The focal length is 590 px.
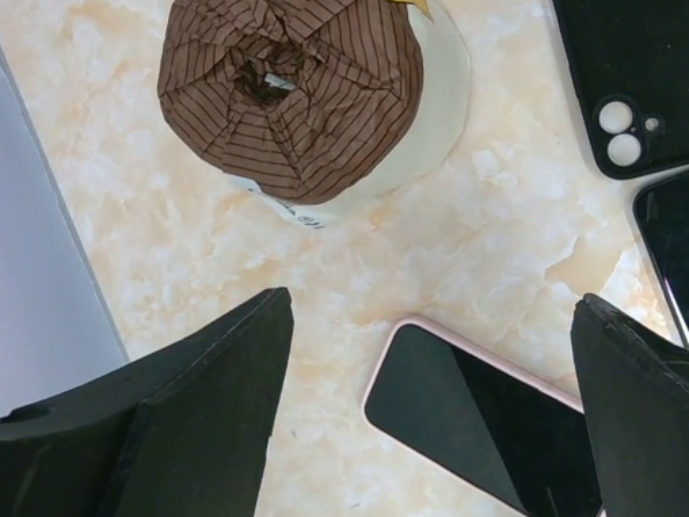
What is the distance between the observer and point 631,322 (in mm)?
113

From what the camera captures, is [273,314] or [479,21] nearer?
[273,314]

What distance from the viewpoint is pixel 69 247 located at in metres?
0.526

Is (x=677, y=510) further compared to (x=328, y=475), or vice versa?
(x=328, y=475)

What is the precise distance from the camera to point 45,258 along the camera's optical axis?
50.8 centimetres

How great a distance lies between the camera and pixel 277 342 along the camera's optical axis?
0.464 ft

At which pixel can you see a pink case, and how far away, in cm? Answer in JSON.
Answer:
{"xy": [479, 428], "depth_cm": 33.3}

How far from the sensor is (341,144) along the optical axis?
0.239m

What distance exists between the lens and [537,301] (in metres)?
0.321

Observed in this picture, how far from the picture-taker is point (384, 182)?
11.61 inches

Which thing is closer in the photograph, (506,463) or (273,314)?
(273,314)

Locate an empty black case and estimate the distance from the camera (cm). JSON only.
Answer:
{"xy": [643, 35], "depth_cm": 27.6}

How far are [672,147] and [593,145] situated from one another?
1.54 inches

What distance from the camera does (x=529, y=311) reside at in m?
0.323

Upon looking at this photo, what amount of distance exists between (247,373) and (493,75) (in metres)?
0.254

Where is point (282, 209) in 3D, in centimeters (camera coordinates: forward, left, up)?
(30.3, 3.0, 2.5)

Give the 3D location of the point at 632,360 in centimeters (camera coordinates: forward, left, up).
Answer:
(9.8, -5.0, -1.8)

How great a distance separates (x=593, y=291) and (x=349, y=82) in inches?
6.94

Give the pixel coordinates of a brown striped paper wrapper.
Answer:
(294, 61)

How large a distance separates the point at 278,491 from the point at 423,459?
11.2 centimetres
